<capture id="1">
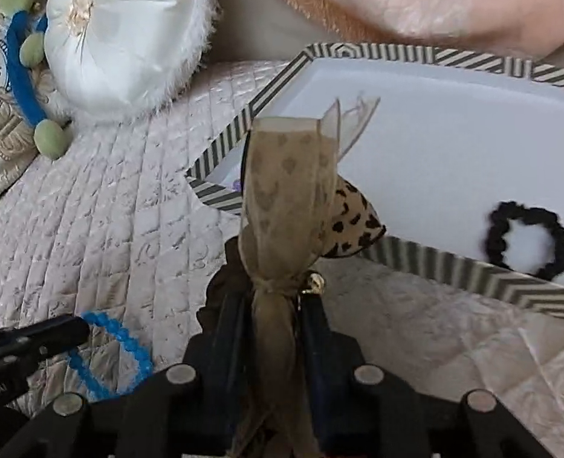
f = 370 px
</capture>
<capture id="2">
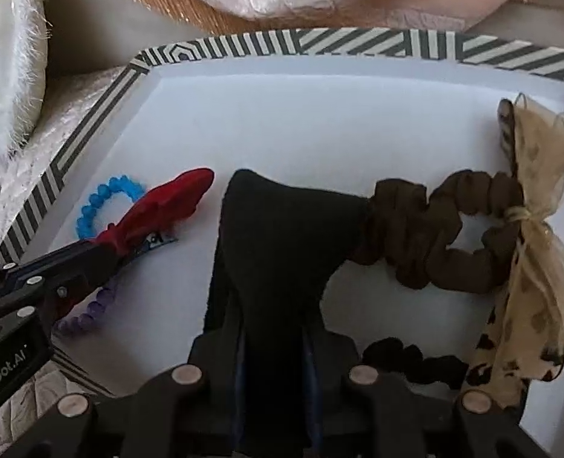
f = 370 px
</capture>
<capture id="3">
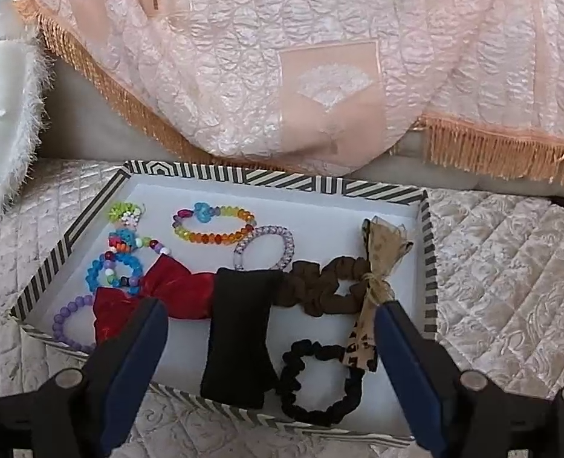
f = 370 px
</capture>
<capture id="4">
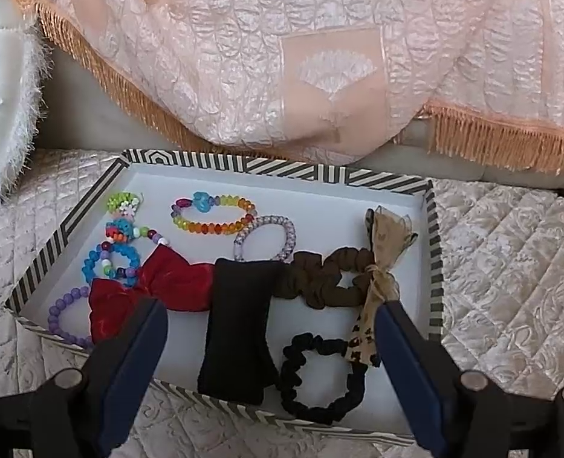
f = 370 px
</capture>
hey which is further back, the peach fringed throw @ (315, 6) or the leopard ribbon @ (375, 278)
peach fringed throw
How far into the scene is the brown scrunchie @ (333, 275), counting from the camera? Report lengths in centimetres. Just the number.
27.8
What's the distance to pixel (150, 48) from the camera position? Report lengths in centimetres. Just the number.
30.4
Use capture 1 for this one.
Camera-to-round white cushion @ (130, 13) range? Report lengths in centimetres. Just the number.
39.0
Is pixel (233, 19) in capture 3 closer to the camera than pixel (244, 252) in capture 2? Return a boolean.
false
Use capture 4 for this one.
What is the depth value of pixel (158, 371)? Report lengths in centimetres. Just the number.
24.6
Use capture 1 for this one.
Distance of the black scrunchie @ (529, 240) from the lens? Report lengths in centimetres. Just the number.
20.1
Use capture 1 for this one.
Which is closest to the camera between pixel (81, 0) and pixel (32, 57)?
pixel (81, 0)
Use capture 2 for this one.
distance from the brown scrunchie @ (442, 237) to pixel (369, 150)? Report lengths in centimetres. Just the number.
7.0
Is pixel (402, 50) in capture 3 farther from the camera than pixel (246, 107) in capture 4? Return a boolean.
false
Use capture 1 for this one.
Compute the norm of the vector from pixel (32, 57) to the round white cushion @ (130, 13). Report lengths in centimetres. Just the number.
30.1
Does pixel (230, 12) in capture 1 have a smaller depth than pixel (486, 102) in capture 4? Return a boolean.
false
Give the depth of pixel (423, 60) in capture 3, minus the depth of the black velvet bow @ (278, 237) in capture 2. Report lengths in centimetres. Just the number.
15.6
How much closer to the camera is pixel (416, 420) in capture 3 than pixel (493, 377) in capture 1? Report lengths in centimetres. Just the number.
8.7
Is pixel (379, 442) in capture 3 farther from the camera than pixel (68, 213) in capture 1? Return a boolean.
false
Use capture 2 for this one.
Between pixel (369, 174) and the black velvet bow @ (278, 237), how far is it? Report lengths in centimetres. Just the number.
7.5
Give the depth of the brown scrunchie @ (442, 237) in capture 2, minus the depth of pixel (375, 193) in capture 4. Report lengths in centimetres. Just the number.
-20.9
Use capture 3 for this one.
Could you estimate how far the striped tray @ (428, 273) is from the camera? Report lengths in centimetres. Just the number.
27.6
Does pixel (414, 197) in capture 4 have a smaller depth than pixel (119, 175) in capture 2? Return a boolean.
false
